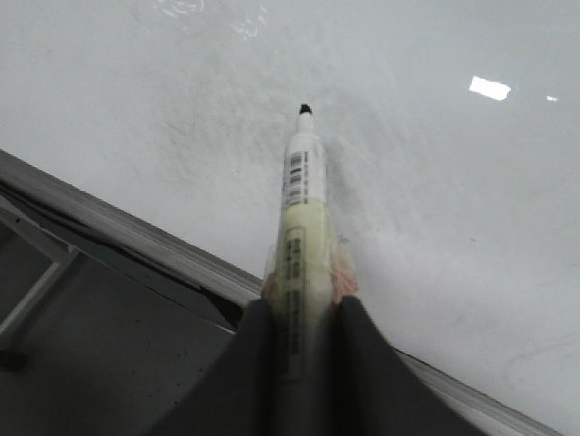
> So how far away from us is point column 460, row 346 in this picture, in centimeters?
It's 22.3 cm away.
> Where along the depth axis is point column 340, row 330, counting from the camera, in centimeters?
That's 9.9 cm.
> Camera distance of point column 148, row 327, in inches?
That's 46.0 in.
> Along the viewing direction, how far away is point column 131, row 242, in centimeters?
Looks like 29.7 cm.
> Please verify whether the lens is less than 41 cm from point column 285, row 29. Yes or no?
yes
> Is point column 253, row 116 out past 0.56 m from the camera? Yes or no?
no
